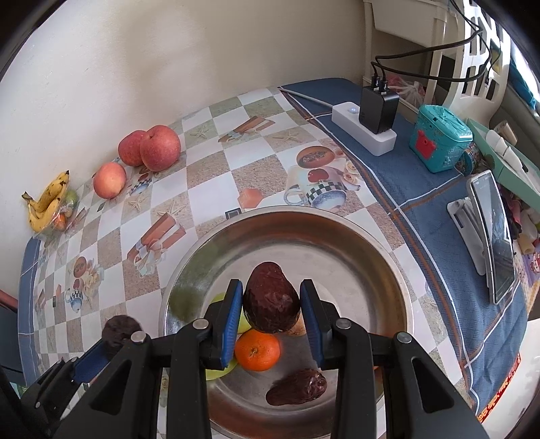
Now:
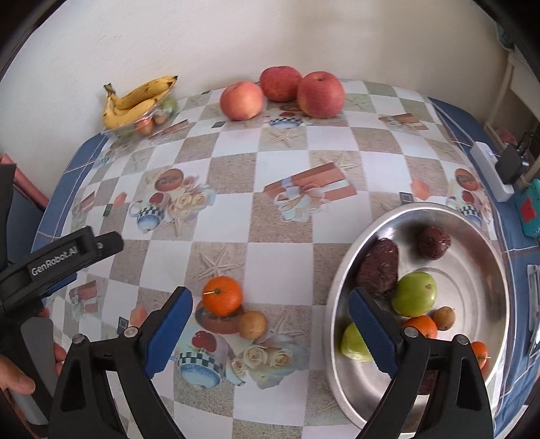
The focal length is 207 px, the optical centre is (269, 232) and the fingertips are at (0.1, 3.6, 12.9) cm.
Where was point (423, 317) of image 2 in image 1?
[250, 330]
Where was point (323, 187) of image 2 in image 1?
[160, 239]
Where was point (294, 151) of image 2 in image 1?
[141, 214]
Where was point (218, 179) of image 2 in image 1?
[103, 257]
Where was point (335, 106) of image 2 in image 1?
[168, 155]
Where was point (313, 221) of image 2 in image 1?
[158, 270]
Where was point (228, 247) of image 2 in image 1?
[116, 308]
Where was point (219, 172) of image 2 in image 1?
[102, 252]
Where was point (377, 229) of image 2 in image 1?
[185, 265]
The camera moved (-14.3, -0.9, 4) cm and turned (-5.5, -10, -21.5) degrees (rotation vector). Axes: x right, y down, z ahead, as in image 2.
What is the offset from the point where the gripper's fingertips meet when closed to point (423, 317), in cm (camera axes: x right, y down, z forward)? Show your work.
In image 1: (250, 330)
Lens distortion: too large to triangulate
Depth ≈ 12.5 cm
Right of the camera ≈ 12.7 cm
Down from the camera ≈ 7.0 cm
Offset = (right, down, depth) − fingertips = (12.7, 7.0, 12.5) − (0.1, 3.6, 12.9) = (12.6, 3.4, -0.4) cm
If I closed now, would that point be between the fingertips? no
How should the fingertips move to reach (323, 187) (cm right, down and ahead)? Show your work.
In image 1: (160, 239)
Lens distortion: too large to triangulate
Depth ≈ 21.5 cm
Right of the camera ≈ 5.8 cm
Down from the camera ≈ -4.8 cm
Offset = (right, down, depth) − fingertips = (5.8, -4.8, 21.5) − (0.1, 3.6, 12.9) = (5.7, -8.4, 8.6) cm
If I closed now, would that point be between the fingertips? no
